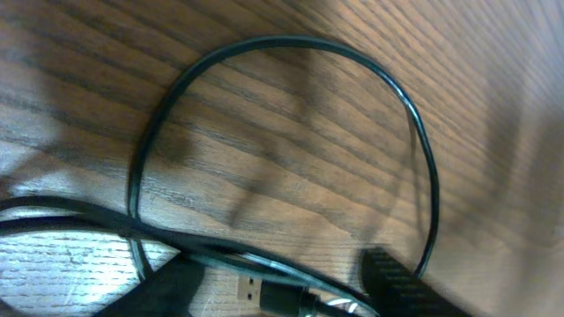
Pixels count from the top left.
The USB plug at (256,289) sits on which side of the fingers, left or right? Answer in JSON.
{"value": "left"}

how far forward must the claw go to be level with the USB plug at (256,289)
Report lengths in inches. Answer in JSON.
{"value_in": 0.8}

